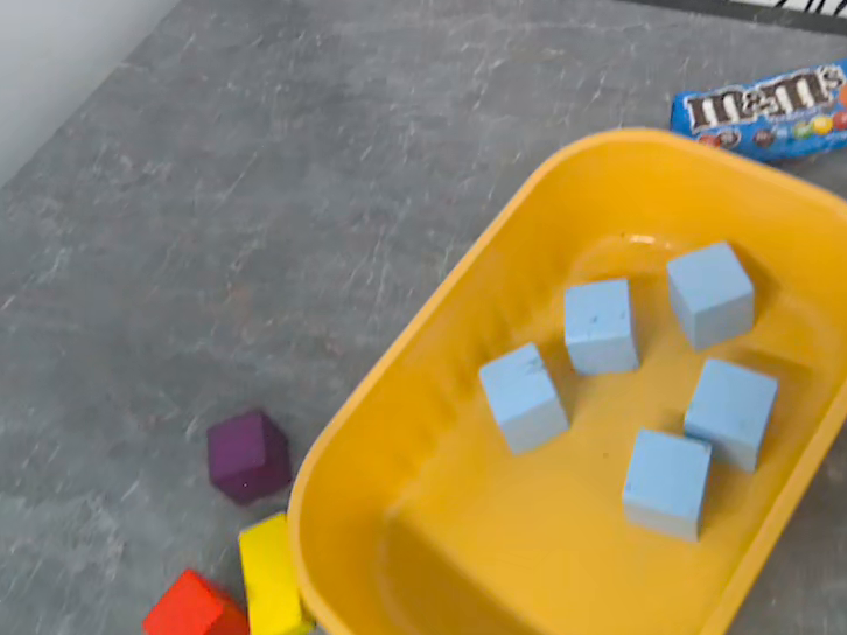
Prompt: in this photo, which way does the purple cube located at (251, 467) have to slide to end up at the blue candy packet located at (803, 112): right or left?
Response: right

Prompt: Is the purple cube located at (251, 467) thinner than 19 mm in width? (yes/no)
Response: No.

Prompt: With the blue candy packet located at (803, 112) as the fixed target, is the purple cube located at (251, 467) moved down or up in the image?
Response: up

